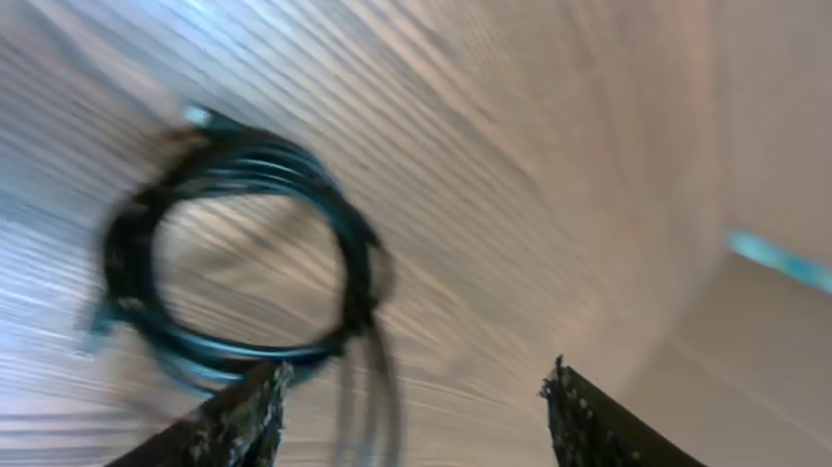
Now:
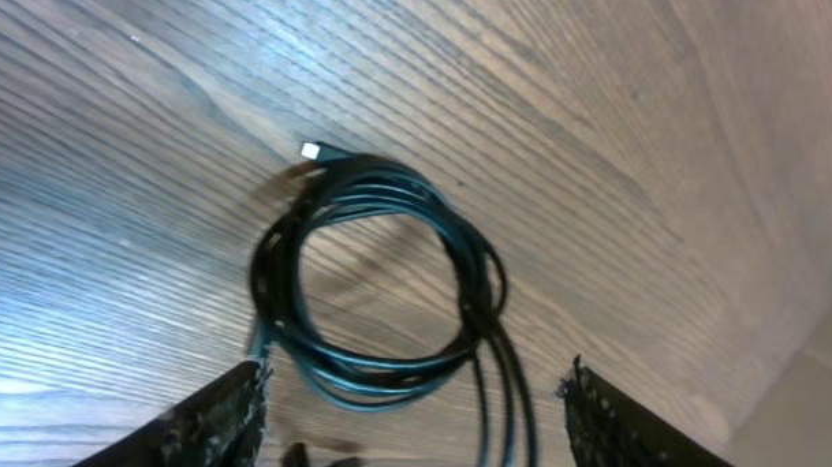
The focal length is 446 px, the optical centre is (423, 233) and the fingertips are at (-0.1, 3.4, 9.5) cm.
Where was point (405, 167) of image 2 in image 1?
[298, 147]
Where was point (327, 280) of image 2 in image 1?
[207, 255]
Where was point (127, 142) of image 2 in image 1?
out of view
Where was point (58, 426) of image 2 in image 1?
out of view
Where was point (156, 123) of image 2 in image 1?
out of view
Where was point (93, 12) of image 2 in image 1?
out of view
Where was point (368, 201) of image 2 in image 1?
[253, 178]
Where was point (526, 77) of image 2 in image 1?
[435, 65]
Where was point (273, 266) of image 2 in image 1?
[130, 240]
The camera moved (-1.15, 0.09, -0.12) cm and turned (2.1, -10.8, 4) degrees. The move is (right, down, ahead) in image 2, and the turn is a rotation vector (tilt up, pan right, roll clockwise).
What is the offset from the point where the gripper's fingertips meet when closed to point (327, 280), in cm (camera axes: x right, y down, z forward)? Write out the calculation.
Same point in image 1: (207, 255)
Lens distortion: small, but there's too little parallax to triangulate reliably
Depth ≈ 25.6 cm
Right of the camera = (x - centre x) · depth / focal length = (327 - 423) · 25.6 / 446 = -5.5 cm
Down from the camera = (y - centre y) · depth / focal length = (280 - 233) · 25.6 / 446 = 2.7 cm
From the fingertips = (right, down, depth) - fingertips = (-5.5, 2.7, 25.6) - (-0.1, 3.4, 9.5) = (-5.4, -0.7, 16.1) cm
Between the fingers? no
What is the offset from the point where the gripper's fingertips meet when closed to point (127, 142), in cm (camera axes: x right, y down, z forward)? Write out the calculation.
Same point in image 1: out of view, so can't triangulate
Depth ≈ 18.6 cm
Right of the camera ≈ -12.5 cm
Down from the camera ≈ -3.8 cm
From the fingertips = (right, down, depth) - fingertips = (-12.5, -3.8, 18.6) - (-0.1, 3.4, 9.5) = (-12.4, -7.2, 9.1) cm
Between the fingers? no
